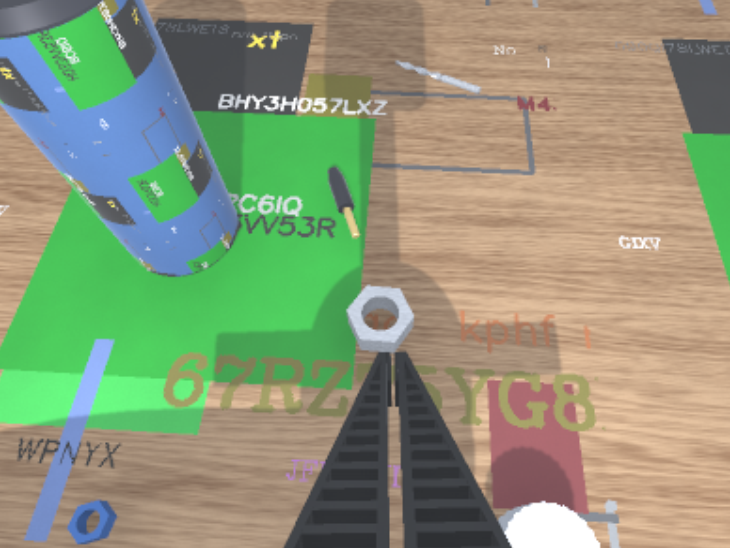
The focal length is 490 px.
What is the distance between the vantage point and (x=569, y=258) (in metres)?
0.238

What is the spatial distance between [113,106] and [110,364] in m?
0.119

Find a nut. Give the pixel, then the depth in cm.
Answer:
[380, 302], 22.2 cm

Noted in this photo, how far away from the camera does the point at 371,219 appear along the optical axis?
0.253 metres

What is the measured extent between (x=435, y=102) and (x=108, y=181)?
7.48 inches

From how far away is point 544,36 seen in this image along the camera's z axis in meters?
0.318

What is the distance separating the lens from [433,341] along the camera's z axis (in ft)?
0.722

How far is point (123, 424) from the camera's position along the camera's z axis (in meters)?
0.207

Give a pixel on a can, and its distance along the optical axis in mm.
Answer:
(83, 80), 141 mm

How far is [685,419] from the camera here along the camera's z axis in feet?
0.657

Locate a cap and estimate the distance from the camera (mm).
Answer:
(552,547), 159 mm

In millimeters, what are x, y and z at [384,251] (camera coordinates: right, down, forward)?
(10, -11, 244)

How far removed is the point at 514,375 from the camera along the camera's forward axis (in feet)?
0.694

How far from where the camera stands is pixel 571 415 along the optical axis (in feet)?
0.665

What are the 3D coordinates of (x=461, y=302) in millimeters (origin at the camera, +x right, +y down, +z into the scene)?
(46, 13, 229)

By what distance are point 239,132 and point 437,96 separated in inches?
4.67

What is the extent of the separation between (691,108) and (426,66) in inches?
6.32

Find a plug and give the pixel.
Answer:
(343, 198)
